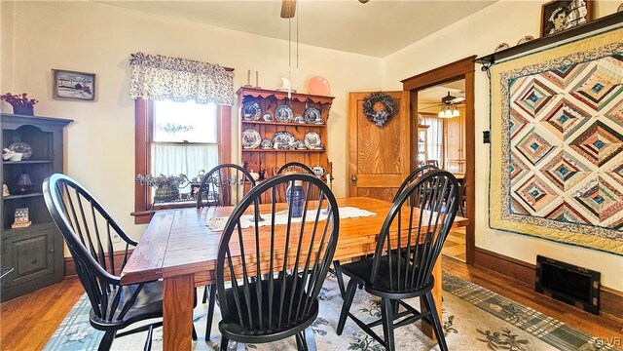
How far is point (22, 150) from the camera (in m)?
2.45
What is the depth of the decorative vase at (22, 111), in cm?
239.6
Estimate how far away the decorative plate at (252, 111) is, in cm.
333.2
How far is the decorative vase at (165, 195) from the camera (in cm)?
292.4
